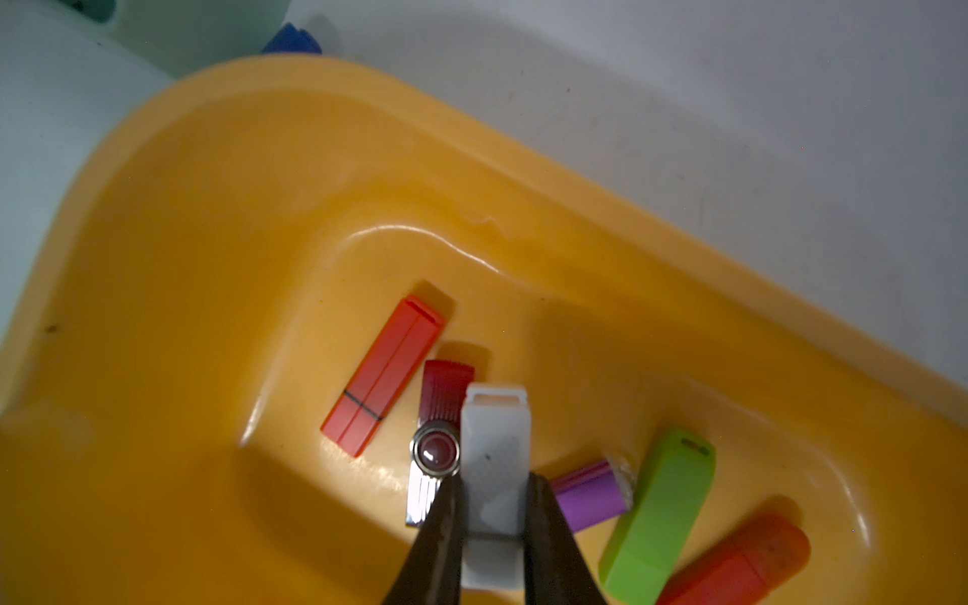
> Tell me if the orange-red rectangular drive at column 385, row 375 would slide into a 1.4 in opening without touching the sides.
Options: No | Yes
Yes
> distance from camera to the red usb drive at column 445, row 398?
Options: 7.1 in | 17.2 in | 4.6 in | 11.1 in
4.6 in
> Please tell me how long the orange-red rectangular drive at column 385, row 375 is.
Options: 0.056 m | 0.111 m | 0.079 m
0.056 m
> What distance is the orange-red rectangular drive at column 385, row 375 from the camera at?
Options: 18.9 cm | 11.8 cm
11.8 cm
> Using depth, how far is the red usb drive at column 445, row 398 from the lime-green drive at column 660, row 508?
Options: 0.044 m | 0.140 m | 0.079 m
0.079 m
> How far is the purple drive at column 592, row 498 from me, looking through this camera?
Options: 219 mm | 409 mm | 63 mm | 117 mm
117 mm
